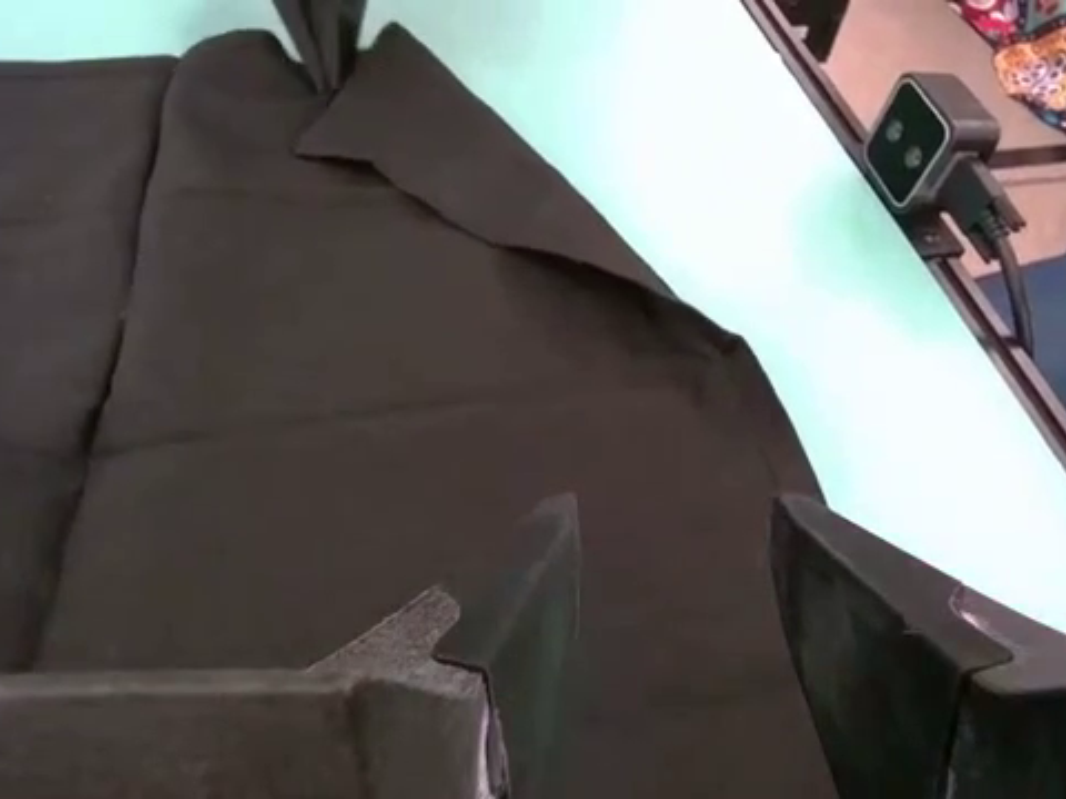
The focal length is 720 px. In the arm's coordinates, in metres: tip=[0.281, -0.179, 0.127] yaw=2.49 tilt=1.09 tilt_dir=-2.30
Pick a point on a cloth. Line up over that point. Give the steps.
Cloth: at (383, 354)
Where the gripper would land: (584, 761)
Offset right in the picture: about -0.081 m
Offset up in the picture: about 0.132 m
Picture right, in the arm's axes = (cos(yaw), sin(yaw)) = (cos(2.49), sin(2.49)) = (-0.795, 0.606)
Picture up, in the arm's axes = (-sin(yaw), cos(yaw)) = (-0.606, -0.795)
Move = offset right * picture right + offset up * picture up = -0.081 * (-0.795, 0.606) + 0.132 * (-0.606, -0.795) = (-0.016, -0.154) m
Goal = tip + move = (0.281, -0.179) + (-0.016, -0.154) = (0.265, -0.333) m
Distance to move = sqrt((-0.016)^2 + (-0.154)^2) = 0.155 m
Lined up to begin with (within 0.02 m)? 0.155 >= 0.02, so no
